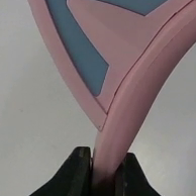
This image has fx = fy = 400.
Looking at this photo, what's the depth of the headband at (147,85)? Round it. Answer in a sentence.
Along the camera's viewing axis, the headband at (147,85) is 11 cm out.
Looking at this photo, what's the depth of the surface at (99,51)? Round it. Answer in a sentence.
Along the camera's viewing axis, the surface at (99,51) is 11 cm out.
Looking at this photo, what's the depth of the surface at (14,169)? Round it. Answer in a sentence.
Along the camera's viewing axis, the surface at (14,169) is 45 cm out.
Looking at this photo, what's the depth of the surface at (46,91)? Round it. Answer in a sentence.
Along the camera's viewing axis, the surface at (46,91) is 45 cm out.
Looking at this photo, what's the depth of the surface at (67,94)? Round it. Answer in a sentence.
Along the camera's viewing axis, the surface at (67,94) is 45 cm out.
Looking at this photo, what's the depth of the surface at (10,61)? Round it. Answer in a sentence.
Along the camera's viewing axis, the surface at (10,61) is 47 cm out.
